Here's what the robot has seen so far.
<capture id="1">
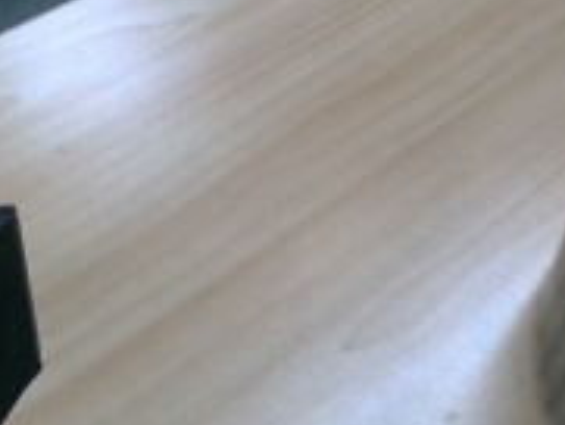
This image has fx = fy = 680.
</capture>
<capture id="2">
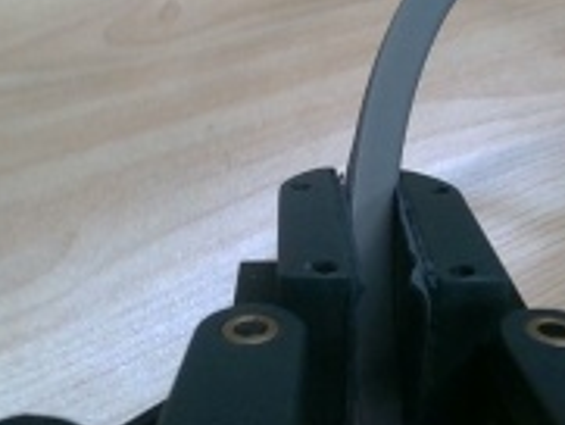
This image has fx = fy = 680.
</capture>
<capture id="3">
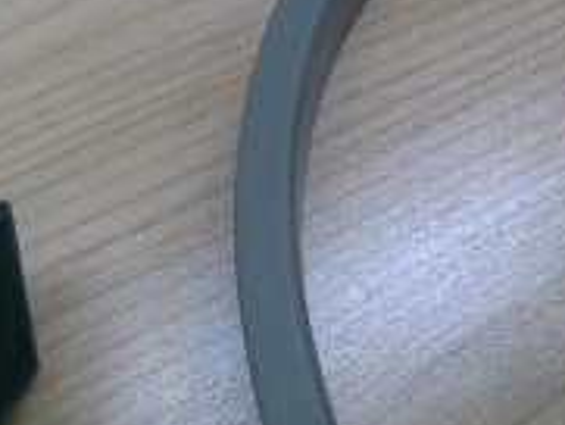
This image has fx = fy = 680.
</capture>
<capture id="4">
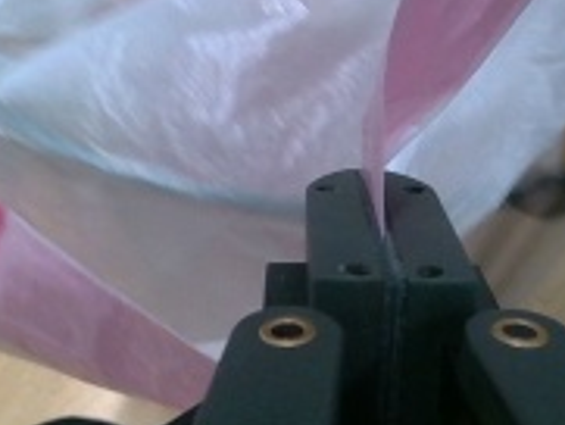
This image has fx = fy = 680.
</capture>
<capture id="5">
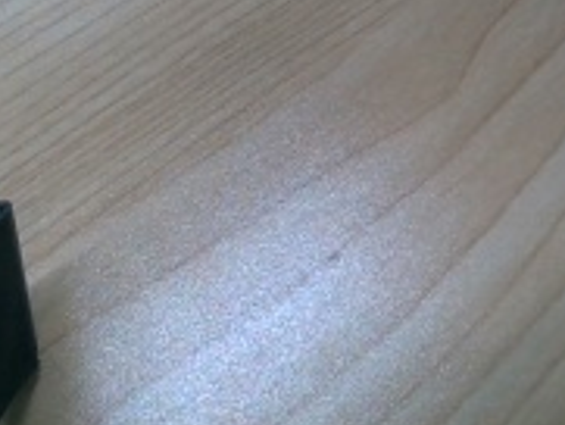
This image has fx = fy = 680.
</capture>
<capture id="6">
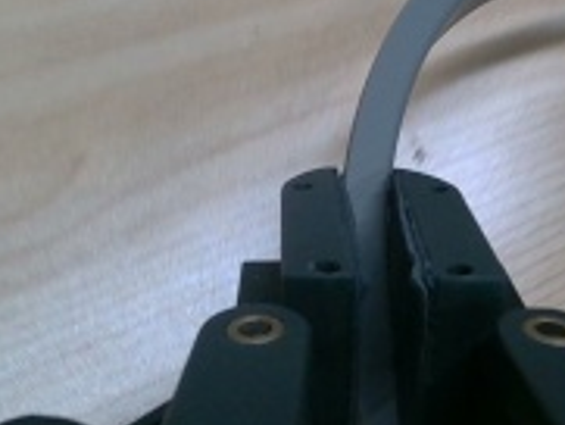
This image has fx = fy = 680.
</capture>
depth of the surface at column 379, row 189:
113 millimetres
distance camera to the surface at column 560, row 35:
183 millimetres
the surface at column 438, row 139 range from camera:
166 millimetres
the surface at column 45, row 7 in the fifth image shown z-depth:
124 millimetres
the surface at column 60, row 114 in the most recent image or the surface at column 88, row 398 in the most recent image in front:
the surface at column 88, row 398 in the most recent image
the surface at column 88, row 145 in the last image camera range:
155 millimetres
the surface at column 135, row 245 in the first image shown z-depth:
240 millimetres
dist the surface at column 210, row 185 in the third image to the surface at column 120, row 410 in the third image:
36 millimetres
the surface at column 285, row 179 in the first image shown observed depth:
253 millimetres
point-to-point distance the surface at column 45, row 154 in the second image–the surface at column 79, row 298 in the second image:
45 millimetres
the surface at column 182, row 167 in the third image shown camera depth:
109 millimetres
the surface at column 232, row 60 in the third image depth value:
117 millimetres
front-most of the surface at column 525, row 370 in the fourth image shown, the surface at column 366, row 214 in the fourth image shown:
the surface at column 525, row 370 in the fourth image shown
